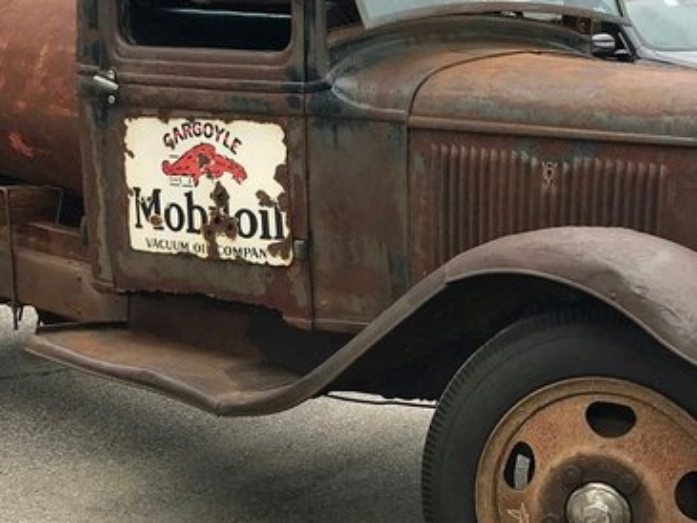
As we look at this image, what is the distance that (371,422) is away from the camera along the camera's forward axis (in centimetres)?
598

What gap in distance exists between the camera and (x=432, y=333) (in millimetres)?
3999

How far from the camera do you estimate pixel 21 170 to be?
5.60 meters

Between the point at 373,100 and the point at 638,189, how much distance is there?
2.63ft

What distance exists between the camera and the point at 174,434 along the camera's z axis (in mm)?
5805

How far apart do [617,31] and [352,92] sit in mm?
1927

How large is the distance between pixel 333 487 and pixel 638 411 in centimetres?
187

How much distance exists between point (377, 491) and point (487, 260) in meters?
1.67

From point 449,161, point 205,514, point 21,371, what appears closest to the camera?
point 449,161

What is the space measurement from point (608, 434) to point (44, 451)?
102 inches

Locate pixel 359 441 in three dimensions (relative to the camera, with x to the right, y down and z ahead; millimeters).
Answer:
(42, 652, 5722)

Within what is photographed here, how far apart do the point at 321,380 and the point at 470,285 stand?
566 mm

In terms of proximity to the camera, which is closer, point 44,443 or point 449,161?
point 449,161

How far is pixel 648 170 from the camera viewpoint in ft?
12.6

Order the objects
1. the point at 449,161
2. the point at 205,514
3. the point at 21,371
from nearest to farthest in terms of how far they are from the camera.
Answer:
the point at 449,161
the point at 205,514
the point at 21,371

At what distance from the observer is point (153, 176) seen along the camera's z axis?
470cm

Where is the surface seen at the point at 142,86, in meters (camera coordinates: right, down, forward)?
(-0.61, -0.52, 4.68)

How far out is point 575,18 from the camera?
490cm

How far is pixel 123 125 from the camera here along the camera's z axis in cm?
475

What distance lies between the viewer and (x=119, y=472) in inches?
211

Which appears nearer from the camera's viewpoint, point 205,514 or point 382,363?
point 382,363

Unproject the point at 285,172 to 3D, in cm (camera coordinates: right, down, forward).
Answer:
(-18, -25, 441)

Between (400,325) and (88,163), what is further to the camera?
(88,163)
